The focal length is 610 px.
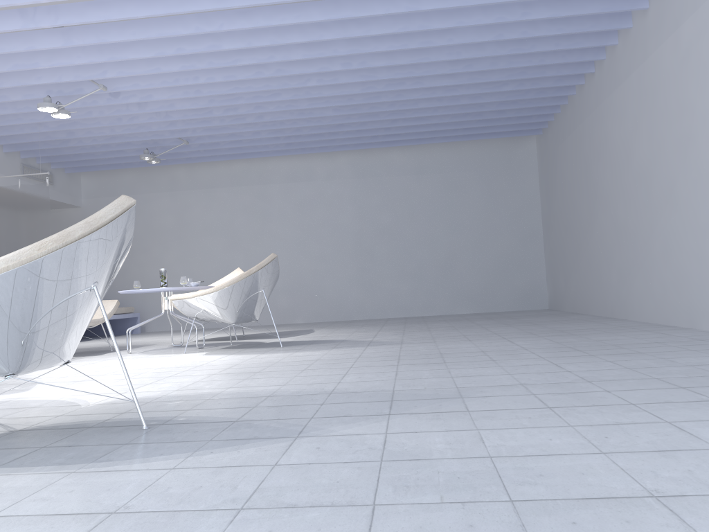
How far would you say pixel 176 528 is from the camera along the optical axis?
1.08 m

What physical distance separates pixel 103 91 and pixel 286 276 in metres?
4.11

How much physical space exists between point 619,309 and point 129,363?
4.40 metres

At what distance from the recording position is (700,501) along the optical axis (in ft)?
3.46

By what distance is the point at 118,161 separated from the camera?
8.75m

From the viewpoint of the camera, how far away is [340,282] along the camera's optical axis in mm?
9198

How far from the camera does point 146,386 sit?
2.99m

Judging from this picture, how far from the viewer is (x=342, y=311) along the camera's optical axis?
9.18m

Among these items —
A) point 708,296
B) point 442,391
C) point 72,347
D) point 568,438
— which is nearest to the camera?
point 568,438

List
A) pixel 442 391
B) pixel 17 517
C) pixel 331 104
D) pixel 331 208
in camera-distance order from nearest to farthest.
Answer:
1. pixel 17 517
2. pixel 442 391
3. pixel 331 104
4. pixel 331 208

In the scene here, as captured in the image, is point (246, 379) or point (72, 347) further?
point (246, 379)

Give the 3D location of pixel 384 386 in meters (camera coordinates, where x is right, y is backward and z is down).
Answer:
(0.13, -2.55, 0.50)

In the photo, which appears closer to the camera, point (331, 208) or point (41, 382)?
point (41, 382)

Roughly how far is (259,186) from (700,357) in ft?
24.2

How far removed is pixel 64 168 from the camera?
9172 mm

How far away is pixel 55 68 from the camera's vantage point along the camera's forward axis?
218 inches

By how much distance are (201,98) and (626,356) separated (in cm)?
507

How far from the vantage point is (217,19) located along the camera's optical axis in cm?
469

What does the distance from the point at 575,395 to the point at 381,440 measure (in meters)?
0.83

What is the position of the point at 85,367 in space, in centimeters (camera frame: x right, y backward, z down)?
(-184, -420, 69)

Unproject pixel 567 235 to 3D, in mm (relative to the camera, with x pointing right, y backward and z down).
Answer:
(2631, -7587, -381)

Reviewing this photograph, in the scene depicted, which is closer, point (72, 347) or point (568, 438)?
point (568, 438)

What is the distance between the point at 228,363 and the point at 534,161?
6.53 metres
